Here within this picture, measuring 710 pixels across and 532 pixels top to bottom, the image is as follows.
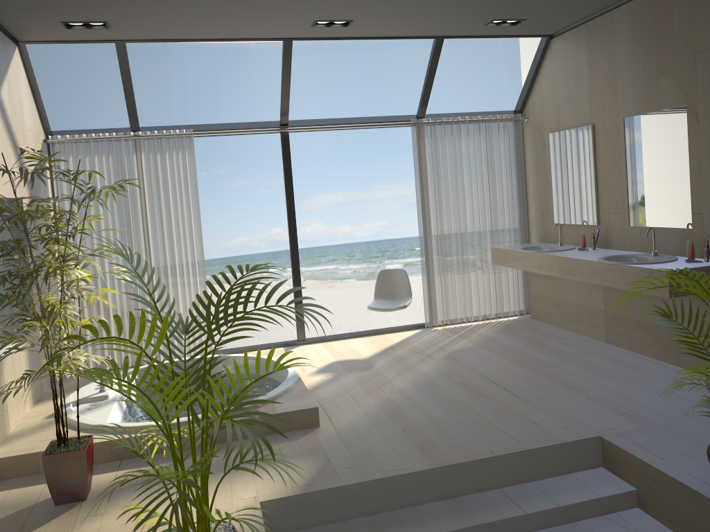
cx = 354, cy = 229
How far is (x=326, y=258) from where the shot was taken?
16338 mm

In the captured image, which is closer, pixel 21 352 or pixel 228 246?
pixel 21 352

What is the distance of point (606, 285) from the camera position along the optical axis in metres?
4.46

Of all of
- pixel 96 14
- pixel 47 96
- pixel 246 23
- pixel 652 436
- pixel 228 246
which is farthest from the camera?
pixel 228 246

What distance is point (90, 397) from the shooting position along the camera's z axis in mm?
4203

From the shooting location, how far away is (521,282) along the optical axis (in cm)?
637

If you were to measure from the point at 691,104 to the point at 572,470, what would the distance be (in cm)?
262

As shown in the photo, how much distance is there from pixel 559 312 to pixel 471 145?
72.2 inches

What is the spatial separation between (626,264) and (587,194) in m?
1.29

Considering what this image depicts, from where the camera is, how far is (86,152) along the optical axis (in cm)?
530

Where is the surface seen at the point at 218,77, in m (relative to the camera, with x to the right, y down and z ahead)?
(-3.47, -3.85, 15.62)

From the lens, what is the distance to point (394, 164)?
16313mm

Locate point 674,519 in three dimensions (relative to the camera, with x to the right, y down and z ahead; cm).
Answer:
(147, 134, 282)

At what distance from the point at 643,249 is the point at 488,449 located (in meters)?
2.42

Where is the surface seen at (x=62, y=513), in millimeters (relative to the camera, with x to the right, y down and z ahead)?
(-1383, 1347, 2905)

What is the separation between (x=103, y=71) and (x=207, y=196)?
3.81m

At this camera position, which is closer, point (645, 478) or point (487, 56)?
point (645, 478)

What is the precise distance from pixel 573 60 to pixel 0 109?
4580mm

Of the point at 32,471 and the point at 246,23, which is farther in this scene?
the point at 246,23

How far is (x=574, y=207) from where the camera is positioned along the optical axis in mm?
5610

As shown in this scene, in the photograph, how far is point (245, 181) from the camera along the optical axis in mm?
15873

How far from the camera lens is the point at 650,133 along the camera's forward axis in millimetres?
4634

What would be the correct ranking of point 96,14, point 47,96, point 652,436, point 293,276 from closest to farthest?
point 652,436 → point 96,14 → point 293,276 → point 47,96
